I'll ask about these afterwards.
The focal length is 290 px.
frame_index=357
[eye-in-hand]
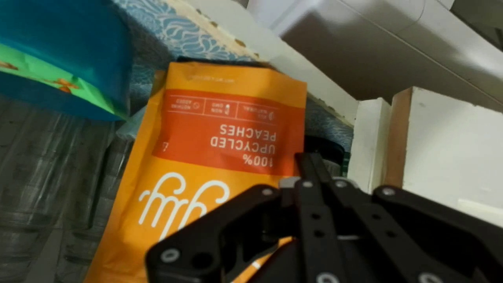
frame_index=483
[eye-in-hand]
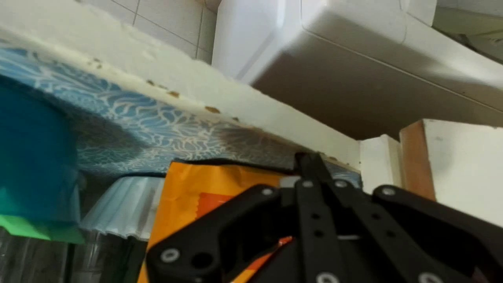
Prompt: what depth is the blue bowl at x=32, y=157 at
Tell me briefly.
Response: Its depth is about 4.1 inches.

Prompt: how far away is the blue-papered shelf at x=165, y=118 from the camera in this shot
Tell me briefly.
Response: 5.2 inches or so.

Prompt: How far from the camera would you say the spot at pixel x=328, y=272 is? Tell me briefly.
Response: Looks like 2.8 inches.

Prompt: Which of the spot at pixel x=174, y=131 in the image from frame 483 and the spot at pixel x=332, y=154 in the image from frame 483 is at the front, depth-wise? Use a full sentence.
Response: The spot at pixel x=174, y=131 in the image from frame 483 is closest.

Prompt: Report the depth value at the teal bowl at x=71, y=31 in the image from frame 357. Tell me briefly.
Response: About 5.1 inches from the camera.

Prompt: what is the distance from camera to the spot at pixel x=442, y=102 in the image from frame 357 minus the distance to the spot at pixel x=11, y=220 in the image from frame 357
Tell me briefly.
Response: That's about -2.9 inches.

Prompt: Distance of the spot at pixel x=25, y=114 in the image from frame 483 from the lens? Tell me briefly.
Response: 4.2 inches.

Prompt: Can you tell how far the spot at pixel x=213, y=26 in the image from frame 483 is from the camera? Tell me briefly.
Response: Around 21.1 inches.

